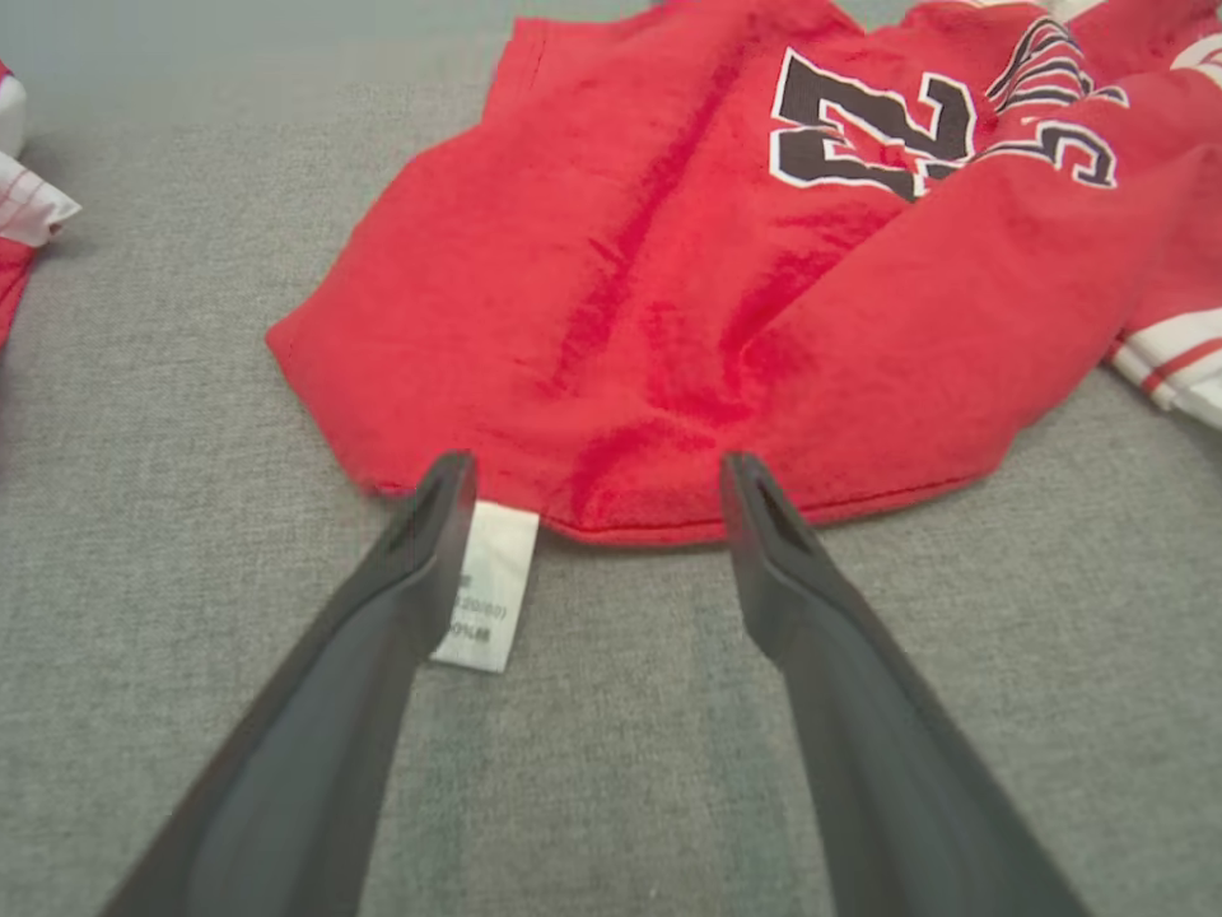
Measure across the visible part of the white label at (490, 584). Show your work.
Physical size ≈ 3.2 cm
Edge pixels: (466, 667), (513, 508)
Size in the image = √((513 - 466)² + (667 - 508)²) = 166 px
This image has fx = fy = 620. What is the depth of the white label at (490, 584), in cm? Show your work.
Depth = focal length · physical size / size in the image = 620 · 3.2 / 166 = 12.0 cm
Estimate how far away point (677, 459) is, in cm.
13.7
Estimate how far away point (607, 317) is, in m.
0.165
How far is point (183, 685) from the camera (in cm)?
12.1
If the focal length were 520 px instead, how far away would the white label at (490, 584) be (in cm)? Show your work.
Depth = focal length · physical size / size in the image = 520 · 3.2 / 166 = 10.0 cm
